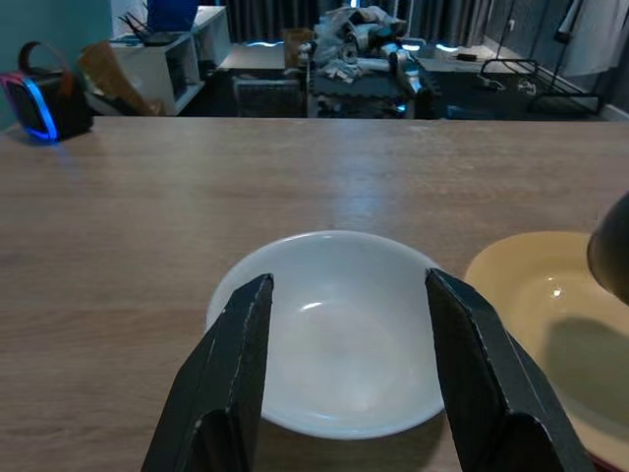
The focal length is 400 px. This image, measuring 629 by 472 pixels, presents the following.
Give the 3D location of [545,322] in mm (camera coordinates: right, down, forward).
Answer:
(146, 54, 259)

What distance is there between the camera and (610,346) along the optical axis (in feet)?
0.81

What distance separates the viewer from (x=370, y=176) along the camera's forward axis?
1.442 feet

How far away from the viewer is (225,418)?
66mm

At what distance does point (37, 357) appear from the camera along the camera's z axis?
0.24m

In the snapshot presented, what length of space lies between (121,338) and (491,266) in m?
0.26

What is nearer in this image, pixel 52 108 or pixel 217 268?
pixel 217 268

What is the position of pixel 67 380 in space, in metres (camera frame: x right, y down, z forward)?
(-0.143, 0.081, 0.229)

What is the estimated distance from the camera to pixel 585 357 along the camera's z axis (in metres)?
0.24

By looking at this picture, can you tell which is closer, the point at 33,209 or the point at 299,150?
the point at 33,209

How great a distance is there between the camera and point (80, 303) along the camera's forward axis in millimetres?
277

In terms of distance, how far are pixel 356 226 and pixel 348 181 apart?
0.08m

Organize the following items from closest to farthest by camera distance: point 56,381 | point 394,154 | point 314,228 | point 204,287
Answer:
point 56,381
point 204,287
point 314,228
point 394,154

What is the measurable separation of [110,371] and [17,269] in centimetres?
14.0

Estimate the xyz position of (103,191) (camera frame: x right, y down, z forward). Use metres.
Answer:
(-0.215, -0.046, 0.402)

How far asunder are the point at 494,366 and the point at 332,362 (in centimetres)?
17.2

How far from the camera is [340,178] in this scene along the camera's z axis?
1.422 ft

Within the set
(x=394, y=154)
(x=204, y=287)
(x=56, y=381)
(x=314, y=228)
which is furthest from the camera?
(x=394, y=154)

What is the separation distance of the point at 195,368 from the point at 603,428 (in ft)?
0.70

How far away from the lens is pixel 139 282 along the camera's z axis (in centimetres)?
29.6

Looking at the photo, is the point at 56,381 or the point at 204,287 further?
the point at 204,287

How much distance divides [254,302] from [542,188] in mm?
429

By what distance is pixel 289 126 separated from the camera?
0.54 metres
